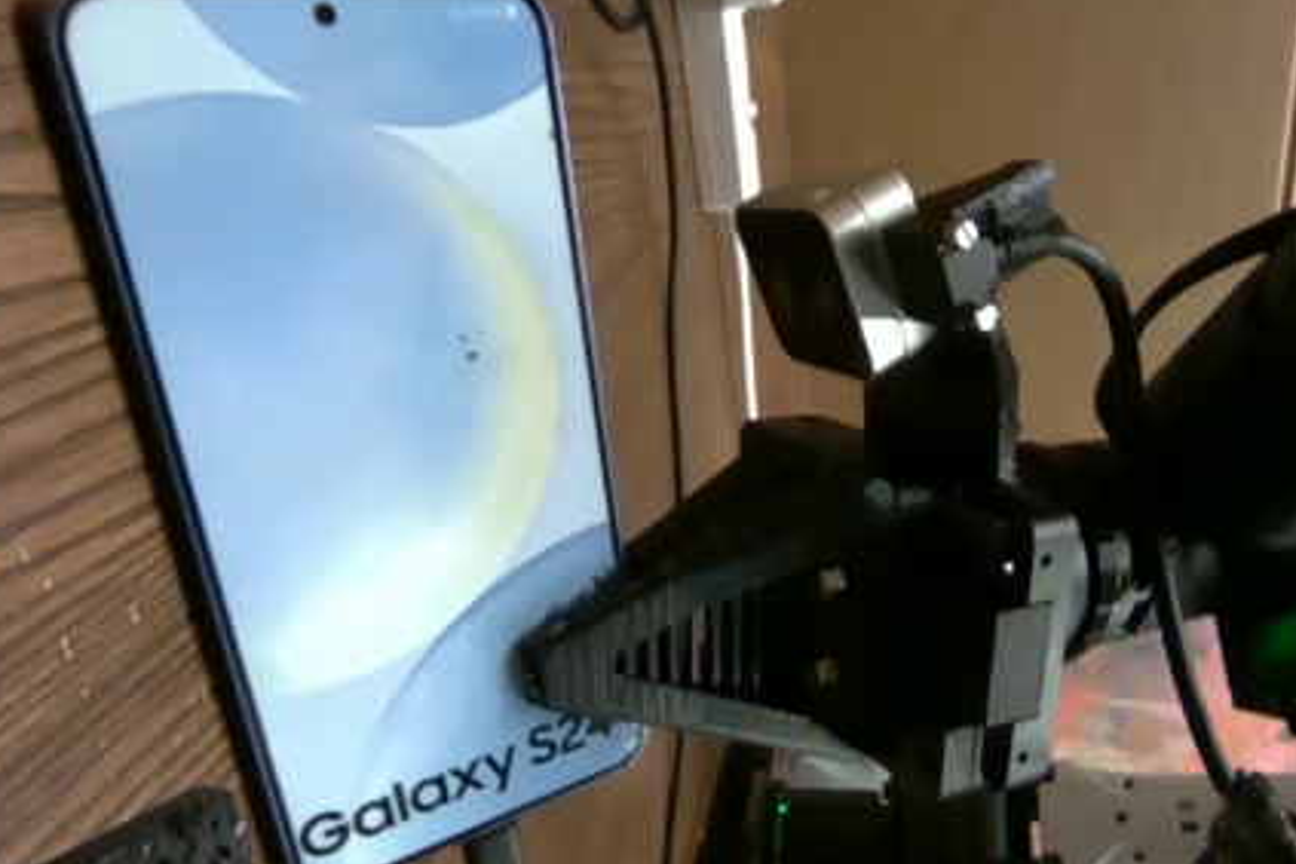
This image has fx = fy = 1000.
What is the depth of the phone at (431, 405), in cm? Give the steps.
True size ≈ 7.8 cm
Endpoints: (150, 445), (596, 382)
Size in the image = √((596 - 150)² + (445 - 382)²) = 450 px
Depth = focal length · true size / size in the image = 1000 · 7.8 / 450 = 17.3 cm
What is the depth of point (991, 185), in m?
0.205
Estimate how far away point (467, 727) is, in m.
0.194
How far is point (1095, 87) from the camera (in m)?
0.835
